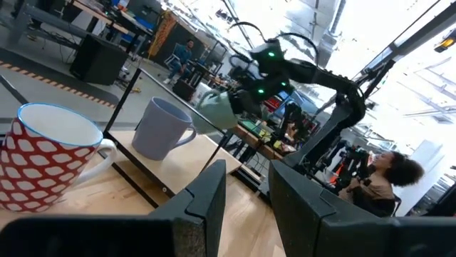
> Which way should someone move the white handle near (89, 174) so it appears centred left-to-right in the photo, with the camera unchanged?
right
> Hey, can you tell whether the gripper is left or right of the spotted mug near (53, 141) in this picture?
right
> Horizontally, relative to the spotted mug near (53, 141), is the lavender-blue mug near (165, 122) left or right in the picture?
right
